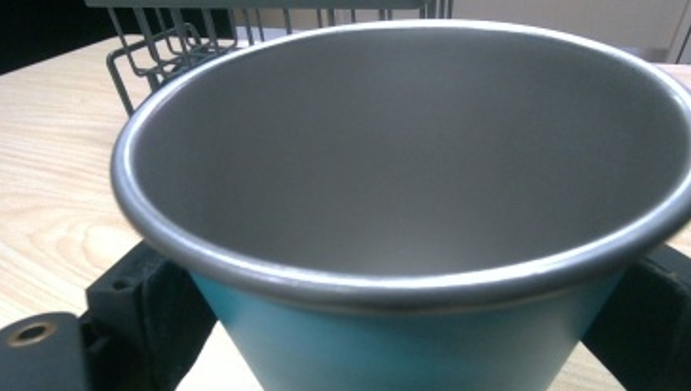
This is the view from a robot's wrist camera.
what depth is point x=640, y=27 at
It's about 1.217 m away.

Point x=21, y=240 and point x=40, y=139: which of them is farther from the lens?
That's point x=40, y=139.

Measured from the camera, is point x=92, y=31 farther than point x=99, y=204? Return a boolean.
true

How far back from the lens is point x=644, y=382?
Looks like 0.067 m.

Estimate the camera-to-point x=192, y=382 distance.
The depth is 0.151 m.

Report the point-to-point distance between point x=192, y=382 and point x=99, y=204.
Around 0.153 m, point to point.

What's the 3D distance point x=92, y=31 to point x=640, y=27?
About 1.564 m.

